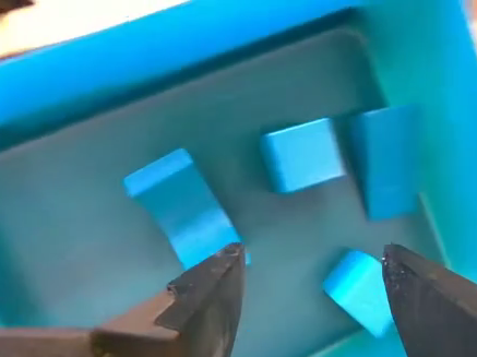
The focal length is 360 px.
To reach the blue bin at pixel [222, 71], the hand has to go left.
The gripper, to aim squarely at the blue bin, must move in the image up.
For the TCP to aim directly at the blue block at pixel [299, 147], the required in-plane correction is 0.005 m left and 0.021 m up.
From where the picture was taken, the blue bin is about 0.186 m away.
